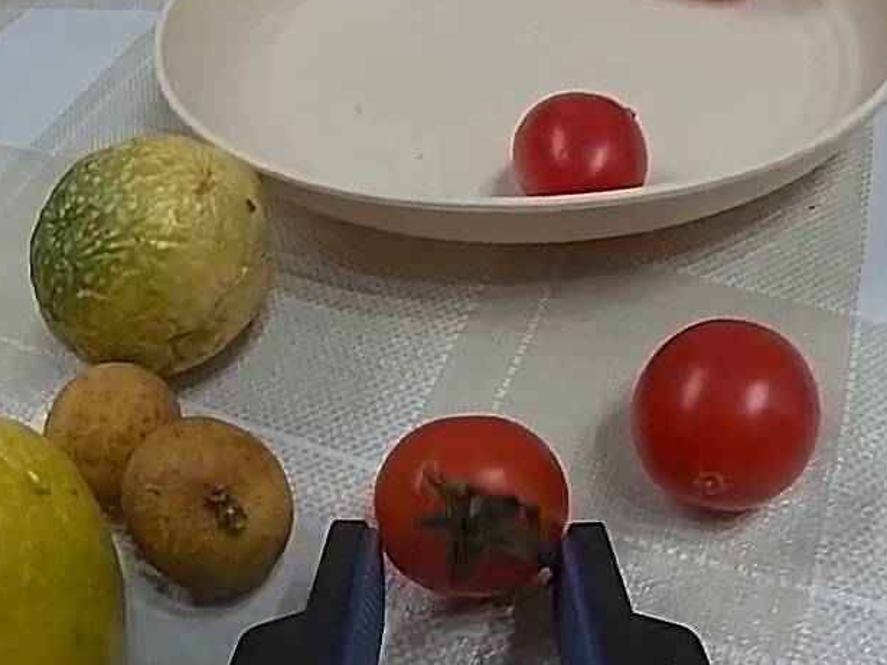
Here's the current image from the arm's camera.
Q: Treating the picture as a map oriented with south at the top, which is further south: the green-yellow fruit at x=153, y=235 or the red tomato at x=723, y=406?
A: The green-yellow fruit
Q: If a divider were set up midway between the red tomato at x=723, y=406 and the green-yellow fruit at x=153, y=235, which compartment would the green-yellow fruit at x=153, y=235 end up in, from the camera's view: right or left?
A: Left
Q: Suppose a toy car drives from the green-yellow fruit at x=153, y=235 straight to the photo's left side. Does it have to cross the middle of the photo?
A: No
